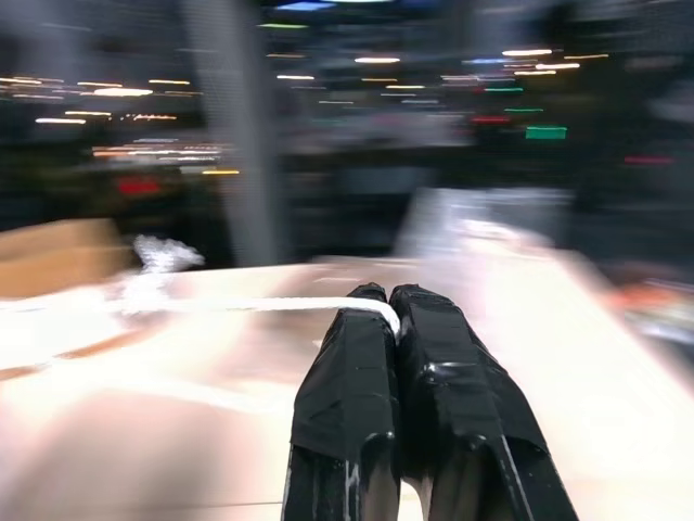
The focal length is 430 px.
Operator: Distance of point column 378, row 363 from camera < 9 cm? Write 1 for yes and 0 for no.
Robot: 1
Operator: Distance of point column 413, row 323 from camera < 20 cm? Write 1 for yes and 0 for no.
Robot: 1
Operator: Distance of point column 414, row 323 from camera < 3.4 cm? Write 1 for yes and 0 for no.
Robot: 0
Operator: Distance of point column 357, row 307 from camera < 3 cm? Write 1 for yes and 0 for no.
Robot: 0
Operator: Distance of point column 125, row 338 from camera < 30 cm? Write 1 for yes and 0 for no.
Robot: 0
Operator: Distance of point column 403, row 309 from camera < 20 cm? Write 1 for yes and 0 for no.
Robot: 1
